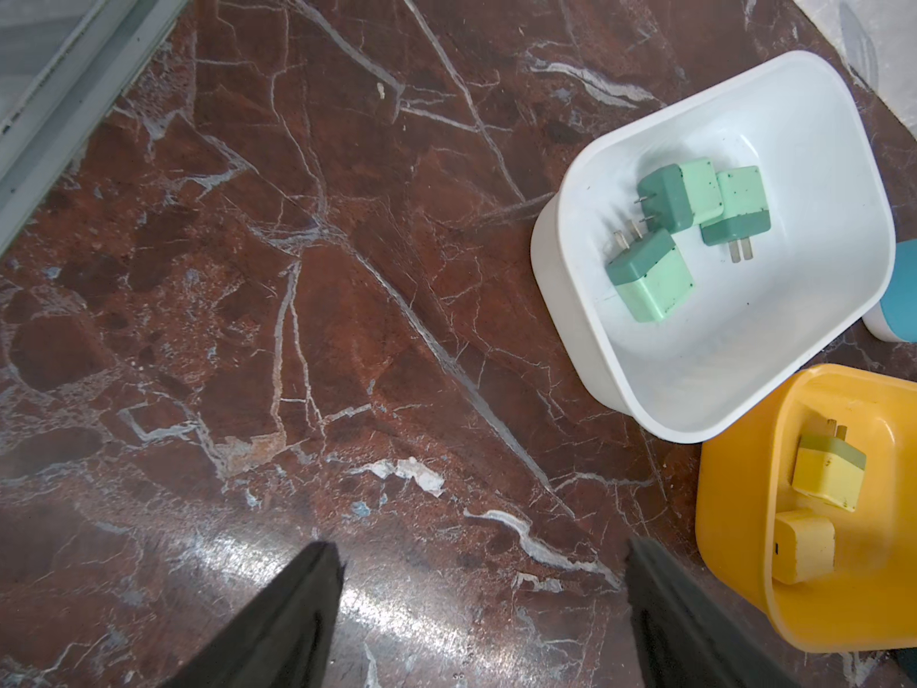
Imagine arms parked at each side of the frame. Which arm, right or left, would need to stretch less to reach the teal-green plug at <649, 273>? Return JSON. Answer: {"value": "right"}
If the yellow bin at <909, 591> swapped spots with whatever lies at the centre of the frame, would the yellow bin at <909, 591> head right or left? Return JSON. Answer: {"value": "left"}
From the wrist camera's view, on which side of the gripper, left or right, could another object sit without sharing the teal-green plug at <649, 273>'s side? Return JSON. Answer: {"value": "left"}
